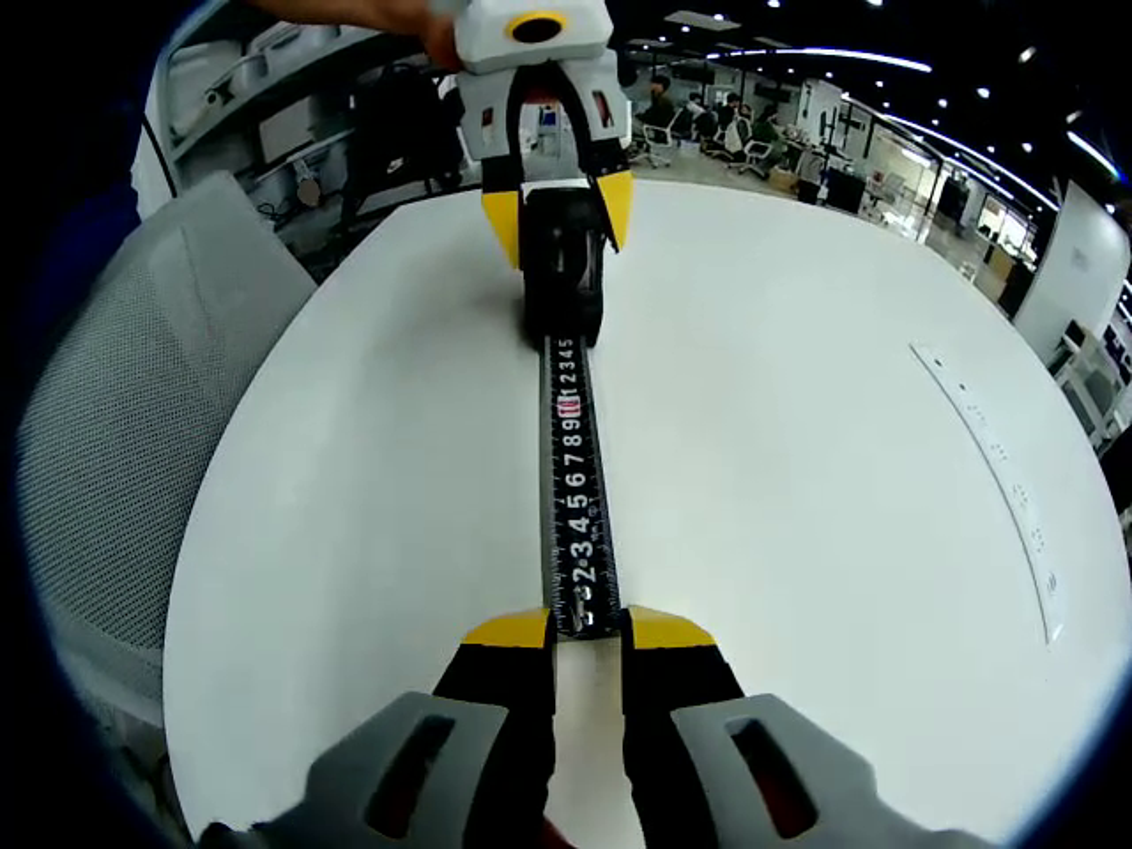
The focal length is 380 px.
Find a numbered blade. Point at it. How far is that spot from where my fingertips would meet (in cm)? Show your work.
Where the fingertips would meet: at (591, 606), depth ≈ 12.5 cm
Numbered blade: at (579, 543), depth ≈ 13.4 cm
Forward = object depth - fingertip depth = 13.4 - 12.5 = 0.9 cm
Right of the fingertips ≈ -0.4 cm
Down from the fingertips ≈ -2.2 cm
Straight-line distance = sqrt(forward^2 + right^2 + down^2) = sqrt(0.9^2 + (-0.4)^2 + (-2.2)^2) = 2.4 cm
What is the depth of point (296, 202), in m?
0.931
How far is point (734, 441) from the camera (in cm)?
17.8
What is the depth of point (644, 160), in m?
3.691
